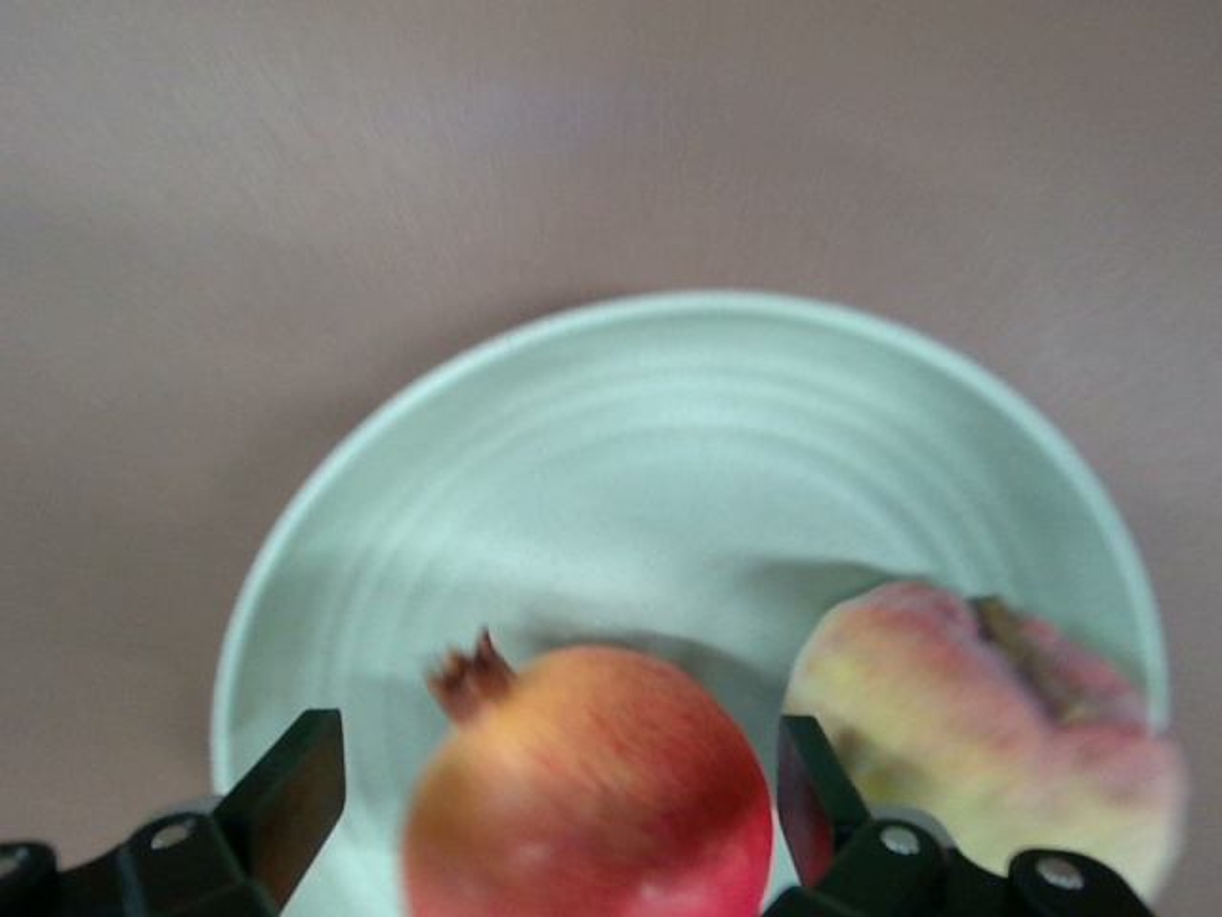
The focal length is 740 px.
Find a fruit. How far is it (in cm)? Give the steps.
Position in the image: (592, 784)
Opposite edges: (421, 774), (762, 774)
Apparent span = 762 - 421 = 341 px
Actual span ≈ 7.2 cm
Distance from the camera = focal length · actual span / apparent span = 740 · 7.2 / 341 = 15.6 cm
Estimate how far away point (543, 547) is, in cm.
18.8
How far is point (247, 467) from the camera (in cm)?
18.8
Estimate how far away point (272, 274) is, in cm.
17.9
